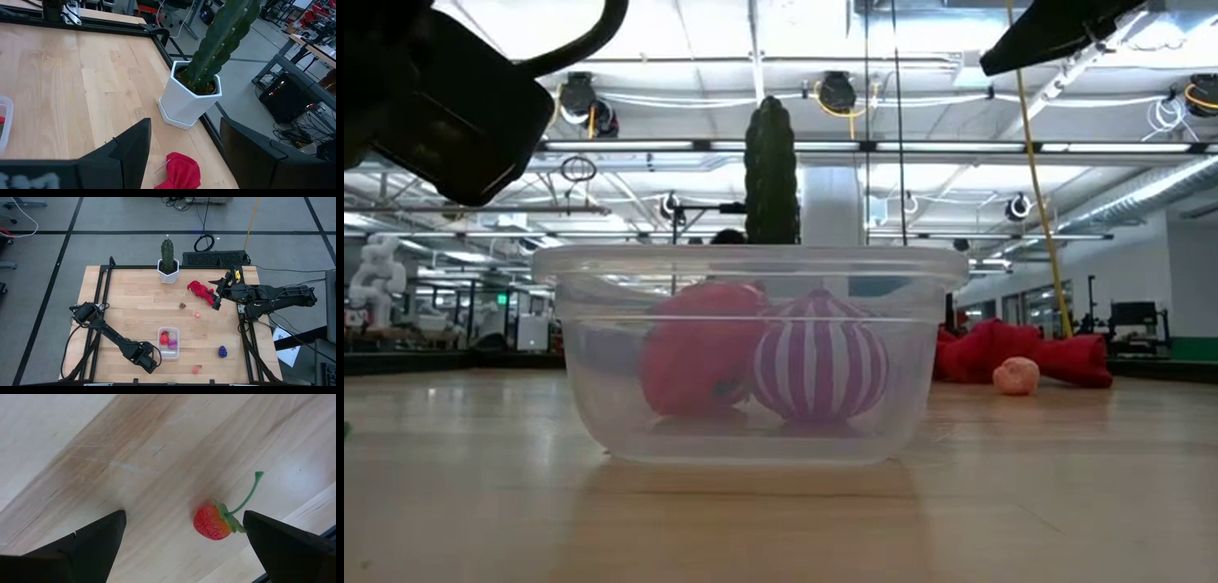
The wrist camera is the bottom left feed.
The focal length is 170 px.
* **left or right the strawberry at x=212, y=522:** right
